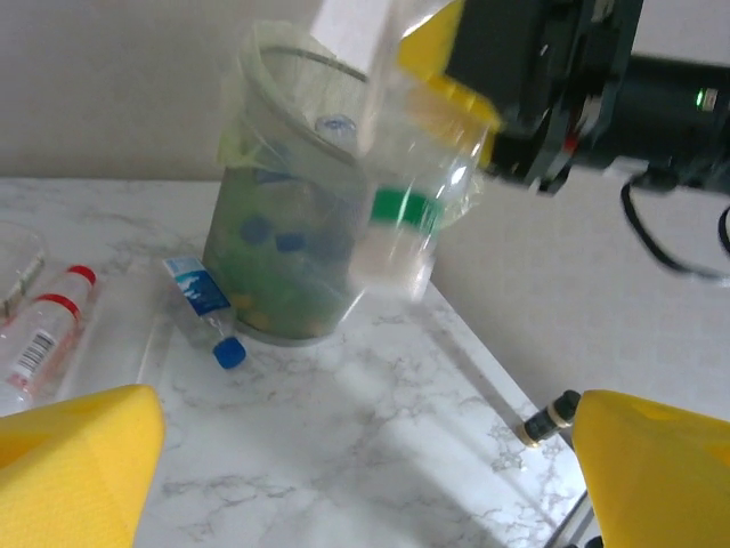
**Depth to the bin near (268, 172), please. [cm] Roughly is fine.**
Roughly 43 cm from the viewpoint.

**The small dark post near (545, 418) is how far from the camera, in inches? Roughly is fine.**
Maybe 25 in.

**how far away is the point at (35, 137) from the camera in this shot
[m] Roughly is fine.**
Roughly 0.56 m.

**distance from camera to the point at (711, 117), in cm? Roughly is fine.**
The depth is 19 cm.

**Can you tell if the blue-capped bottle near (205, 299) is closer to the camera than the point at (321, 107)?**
yes

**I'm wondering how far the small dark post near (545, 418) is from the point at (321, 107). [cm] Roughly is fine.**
53 cm

